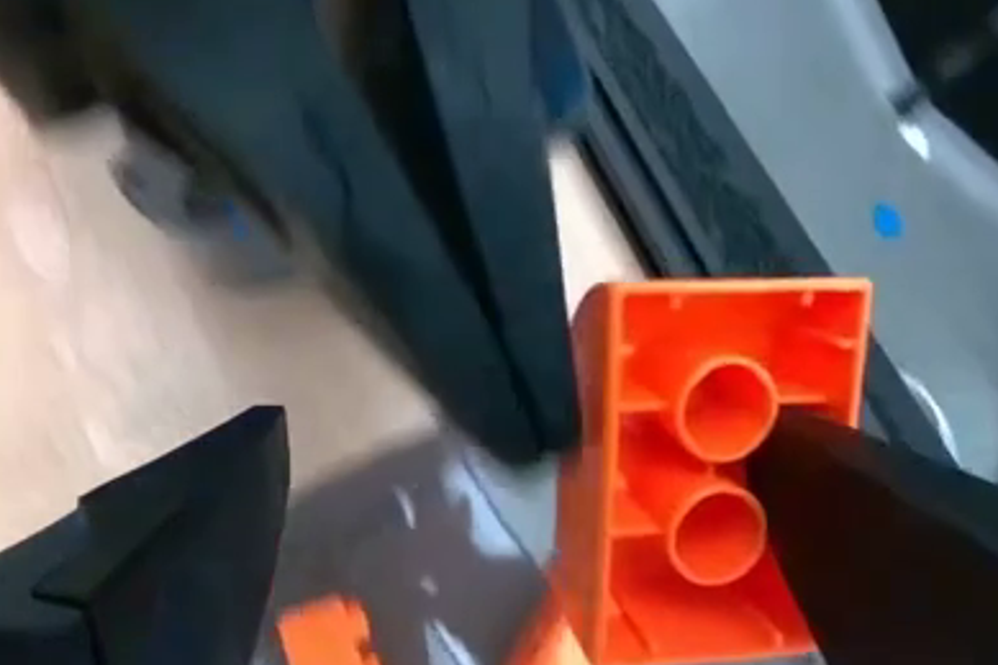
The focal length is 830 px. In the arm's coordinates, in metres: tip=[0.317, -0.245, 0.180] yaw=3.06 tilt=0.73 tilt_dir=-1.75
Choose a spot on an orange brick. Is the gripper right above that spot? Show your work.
Orange brick: at (709, 471)
Spot straight below the gripper: (528, 437)
Error right in the image ≈ 0.022 m
Error up in the image ≈ -0.004 m
Image right, in the arm's axes = (cos(yaw), sin(yaw)) = (cos(3.06), sin(3.06)) = (-0.997, 0.082)
Image up, in the arm's axes = (-sin(yaw), cos(yaw)) = (-0.082, -0.997)
Move = error right * image right + error up * image up = 0.022 * (-0.997, 0.082) + (-0.004) * (-0.082, -0.997) = (-0.022, 0.006) m
Target = tip + move = (0.317, -0.245) + (-0.022, 0.006) = (0.295, -0.239) m
Length of the move = sqrt((-0.022)^2 + 0.006^2) = 0.023 m
Lined up (within 0.02 m)? 0.023 >= 0.02, so no
